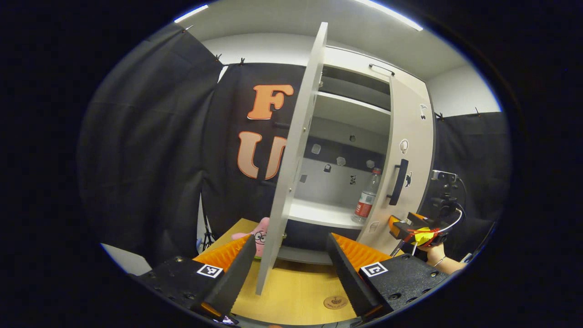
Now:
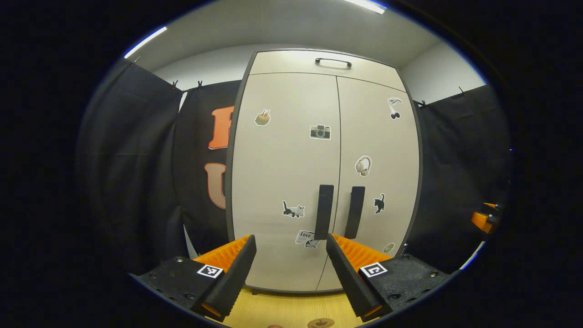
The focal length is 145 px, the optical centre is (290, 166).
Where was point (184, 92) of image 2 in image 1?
[224, 65]
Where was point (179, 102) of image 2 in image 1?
[219, 73]
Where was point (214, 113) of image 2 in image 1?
[256, 88]
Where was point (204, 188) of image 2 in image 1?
[232, 155]
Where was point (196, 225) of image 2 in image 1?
[215, 195]
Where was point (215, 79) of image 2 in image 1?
[257, 59]
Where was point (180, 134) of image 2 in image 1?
[216, 101]
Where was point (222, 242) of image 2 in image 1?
[237, 215]
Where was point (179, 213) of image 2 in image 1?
[198, 180]
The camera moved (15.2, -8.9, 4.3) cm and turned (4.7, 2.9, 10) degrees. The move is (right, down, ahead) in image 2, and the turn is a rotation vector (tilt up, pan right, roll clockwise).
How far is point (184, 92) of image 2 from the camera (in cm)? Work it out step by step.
Same point in image 1: (224, 65)
Lens distortion: too large to triangulate
Depth by eye ≈ 87.0 cm
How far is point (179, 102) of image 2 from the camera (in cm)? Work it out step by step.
Same point in image 1: (219, 73)
Lens distortion: too large to triangulate
Depth by eye ≈ 83.8 cm
